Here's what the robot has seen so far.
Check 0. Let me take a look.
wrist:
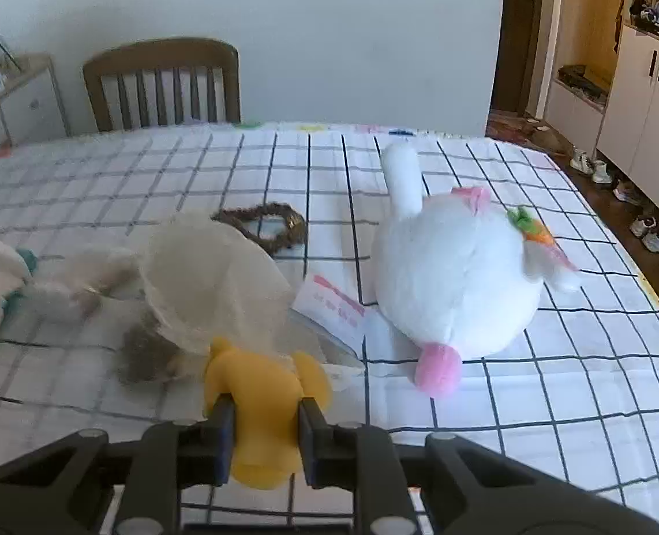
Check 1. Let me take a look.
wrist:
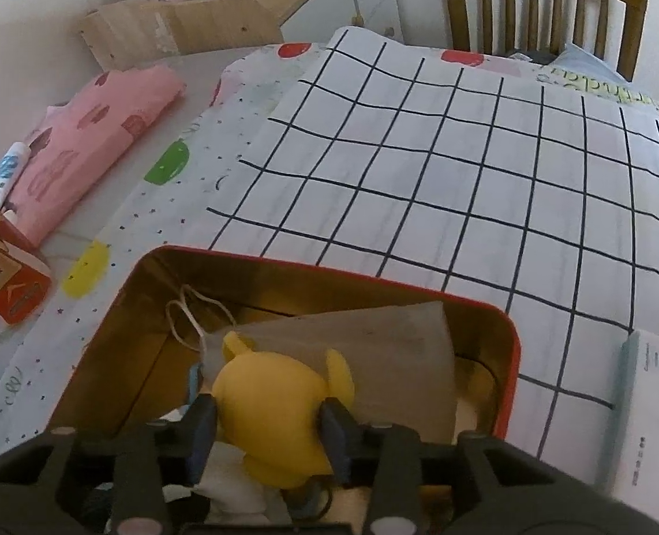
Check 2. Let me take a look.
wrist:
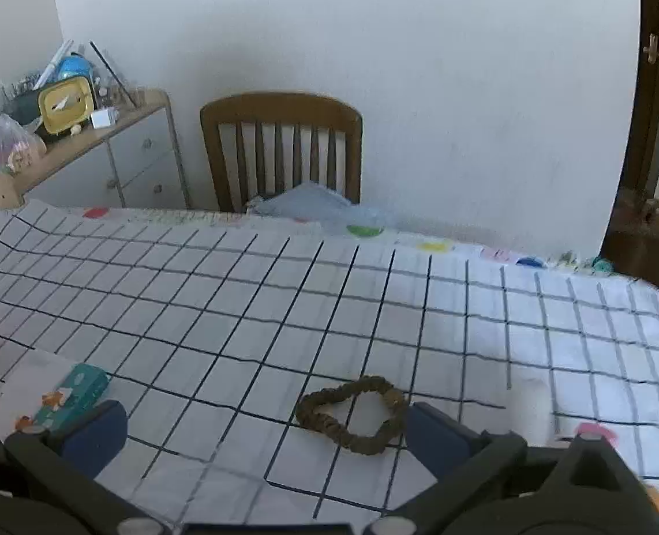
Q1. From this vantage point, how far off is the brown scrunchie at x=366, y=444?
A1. 0.259 m

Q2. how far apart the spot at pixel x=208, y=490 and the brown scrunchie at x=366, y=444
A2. 0.105 m

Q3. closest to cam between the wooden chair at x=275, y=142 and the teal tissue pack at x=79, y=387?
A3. The teal tissue pack

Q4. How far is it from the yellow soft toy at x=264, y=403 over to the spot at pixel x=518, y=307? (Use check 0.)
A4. 0.153 m

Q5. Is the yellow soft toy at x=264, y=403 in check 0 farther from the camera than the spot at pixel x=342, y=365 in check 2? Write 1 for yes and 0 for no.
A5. 0

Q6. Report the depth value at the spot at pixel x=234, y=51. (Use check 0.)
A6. 0.885 m

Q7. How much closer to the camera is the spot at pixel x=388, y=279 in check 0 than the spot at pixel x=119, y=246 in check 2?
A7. 0.228 m

